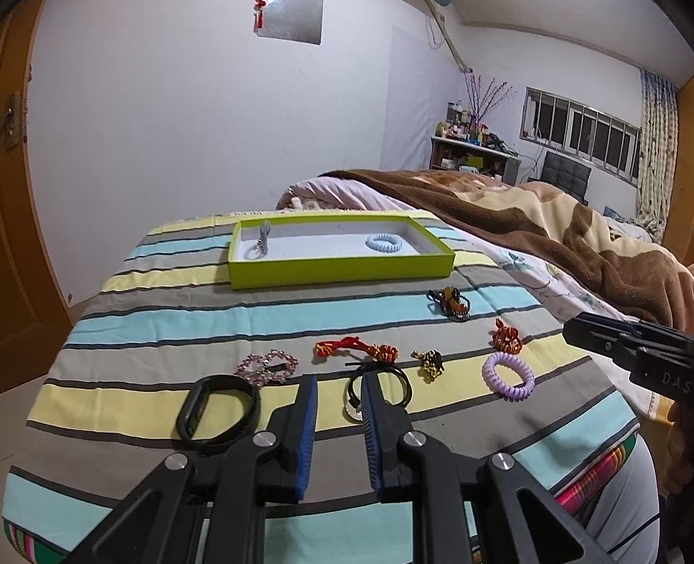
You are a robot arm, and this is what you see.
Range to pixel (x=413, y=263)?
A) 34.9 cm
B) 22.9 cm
A
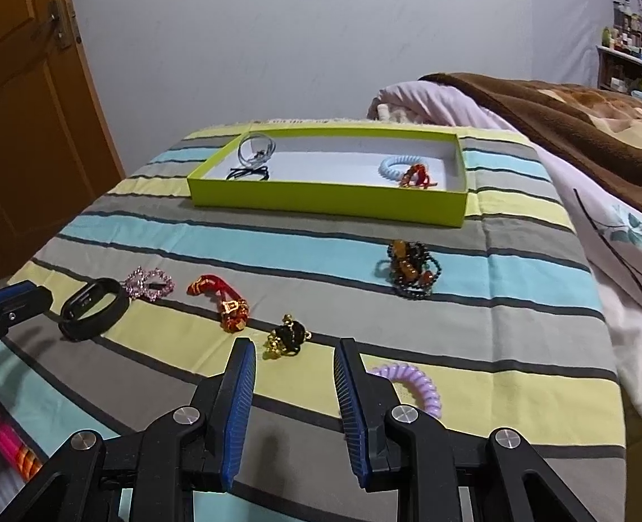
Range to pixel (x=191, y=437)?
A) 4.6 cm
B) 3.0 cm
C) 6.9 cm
C
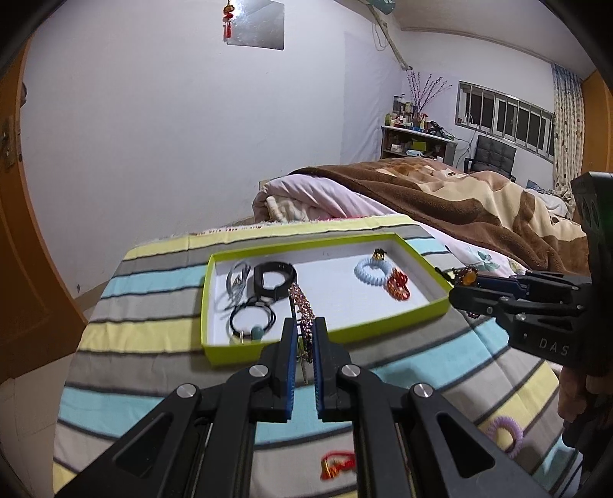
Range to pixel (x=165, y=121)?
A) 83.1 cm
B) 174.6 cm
A
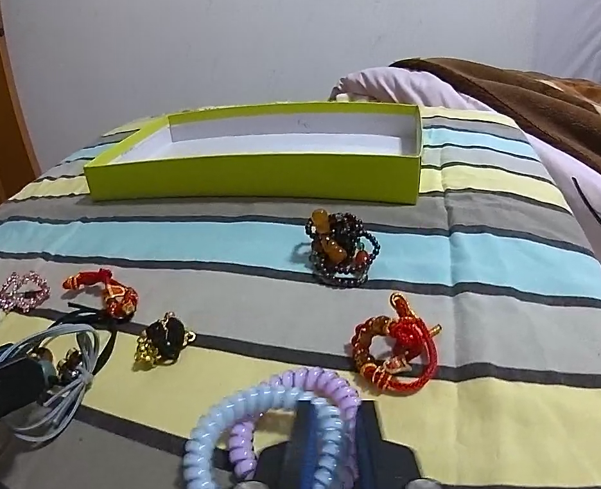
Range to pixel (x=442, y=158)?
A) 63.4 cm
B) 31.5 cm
B
